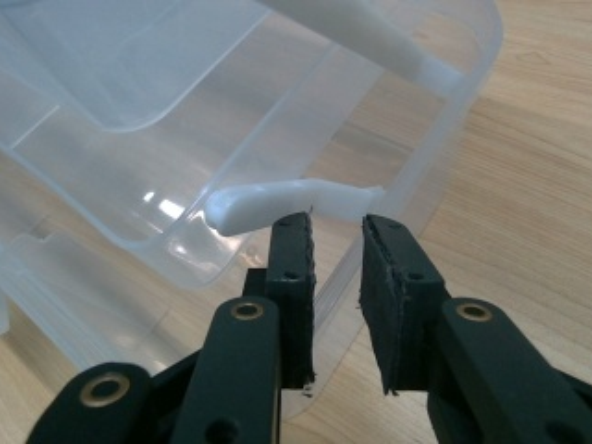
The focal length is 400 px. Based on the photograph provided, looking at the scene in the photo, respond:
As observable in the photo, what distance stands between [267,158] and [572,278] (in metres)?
0.180

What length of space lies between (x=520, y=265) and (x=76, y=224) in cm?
26.2

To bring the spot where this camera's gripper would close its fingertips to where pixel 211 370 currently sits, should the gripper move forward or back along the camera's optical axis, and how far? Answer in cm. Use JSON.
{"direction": "back", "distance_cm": 5.5}

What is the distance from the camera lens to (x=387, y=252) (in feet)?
0.287

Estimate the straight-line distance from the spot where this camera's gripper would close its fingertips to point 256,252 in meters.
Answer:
0.120

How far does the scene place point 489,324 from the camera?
0.219 ft

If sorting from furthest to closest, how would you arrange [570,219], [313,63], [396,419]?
1. [313,63]
2. [570,219]
3. [396,419]

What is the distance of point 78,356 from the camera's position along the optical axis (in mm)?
217

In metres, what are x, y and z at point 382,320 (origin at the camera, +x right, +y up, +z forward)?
(0.018, -0.021, 0.086)

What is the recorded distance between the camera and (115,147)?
0.286 meters

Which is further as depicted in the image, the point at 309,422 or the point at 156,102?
the point at 156,102

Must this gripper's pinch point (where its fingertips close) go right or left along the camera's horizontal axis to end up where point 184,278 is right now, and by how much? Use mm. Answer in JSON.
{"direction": "left", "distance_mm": 72}

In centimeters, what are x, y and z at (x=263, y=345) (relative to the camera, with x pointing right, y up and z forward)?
(-0.5, -1.9, 6.3)

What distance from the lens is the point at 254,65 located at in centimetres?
30.5

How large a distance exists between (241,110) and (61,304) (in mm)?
168

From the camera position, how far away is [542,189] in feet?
0.716

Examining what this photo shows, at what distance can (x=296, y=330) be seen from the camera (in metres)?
0.079

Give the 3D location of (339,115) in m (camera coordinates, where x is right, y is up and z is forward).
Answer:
(0.029, 0.071, 0.268)

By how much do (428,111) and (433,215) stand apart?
7.7cm

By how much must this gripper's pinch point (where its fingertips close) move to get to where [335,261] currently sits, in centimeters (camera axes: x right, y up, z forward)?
(1.1, -1.3, 10.4)

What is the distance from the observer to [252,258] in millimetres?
225

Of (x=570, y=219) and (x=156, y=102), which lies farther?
(x=156, y=102)

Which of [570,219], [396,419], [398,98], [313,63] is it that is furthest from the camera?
[313,63]

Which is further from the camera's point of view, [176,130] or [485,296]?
[176,130]

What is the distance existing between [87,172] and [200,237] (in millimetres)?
106

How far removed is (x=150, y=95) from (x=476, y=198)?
0.241m

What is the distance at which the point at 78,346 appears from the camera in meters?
0.219
